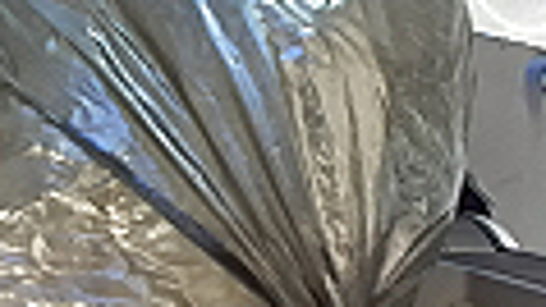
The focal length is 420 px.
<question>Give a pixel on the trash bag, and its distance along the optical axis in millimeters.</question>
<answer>(172, 148), 127 mm</answer>
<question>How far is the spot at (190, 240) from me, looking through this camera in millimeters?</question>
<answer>The spot at (190, 240) sits about 125 mm away.</answer>
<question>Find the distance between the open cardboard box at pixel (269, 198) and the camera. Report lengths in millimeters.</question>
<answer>I don't see the open cardboard box anywhere in the frame.</answer>
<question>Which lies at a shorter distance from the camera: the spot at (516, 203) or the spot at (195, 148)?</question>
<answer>The nearer one is the spot at (195, 148).</answer>
